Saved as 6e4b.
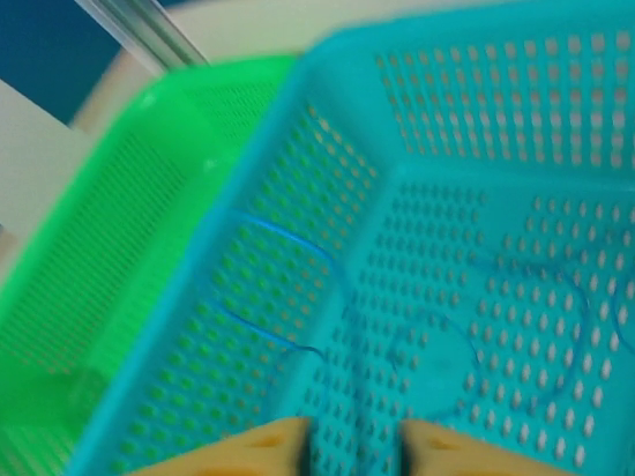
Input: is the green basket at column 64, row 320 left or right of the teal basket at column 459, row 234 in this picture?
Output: left
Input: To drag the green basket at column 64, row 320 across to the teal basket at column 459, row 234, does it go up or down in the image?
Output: up
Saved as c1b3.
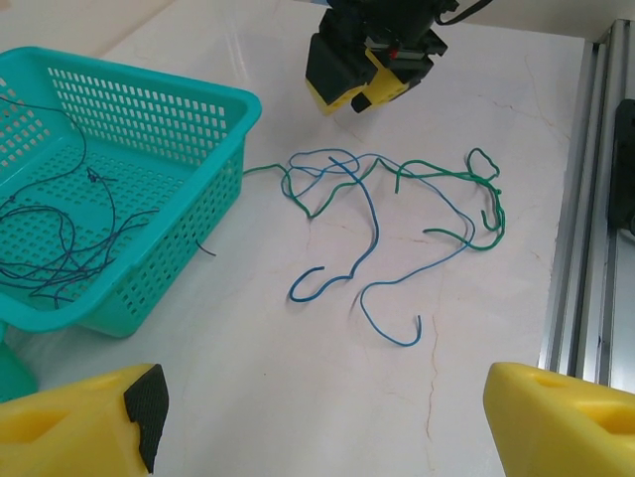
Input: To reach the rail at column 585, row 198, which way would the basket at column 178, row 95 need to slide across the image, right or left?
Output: right
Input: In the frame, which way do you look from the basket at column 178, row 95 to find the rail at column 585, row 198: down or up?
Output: down
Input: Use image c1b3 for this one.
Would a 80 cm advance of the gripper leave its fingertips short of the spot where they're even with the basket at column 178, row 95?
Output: no
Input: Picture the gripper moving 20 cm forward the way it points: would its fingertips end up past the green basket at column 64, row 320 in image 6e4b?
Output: no
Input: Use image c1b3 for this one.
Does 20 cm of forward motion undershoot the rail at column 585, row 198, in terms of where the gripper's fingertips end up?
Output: yes
